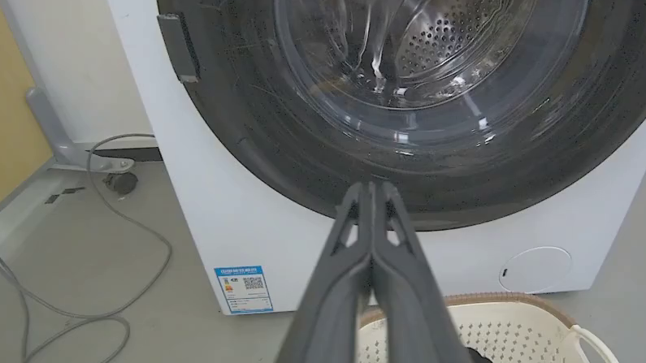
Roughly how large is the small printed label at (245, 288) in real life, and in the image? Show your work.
True span: about 7.1 cm
Edges: (224, 295), (266, 283)
Span in pixels = sqrt((266 - 224)^2 + (295 - 283)^2) = 44 px
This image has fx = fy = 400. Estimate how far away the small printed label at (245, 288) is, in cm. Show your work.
Depth = focal length * true span / span in pixels = 400 * 7.1 / 44 = 64.5 cm
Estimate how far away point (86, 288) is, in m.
0.74
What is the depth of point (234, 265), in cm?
58.1
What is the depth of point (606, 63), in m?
0.40
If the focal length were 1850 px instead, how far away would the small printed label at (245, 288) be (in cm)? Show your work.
Depth = focal length * true span / span in pixels = 1850 * 7.1 / 44 = 298.5 cm
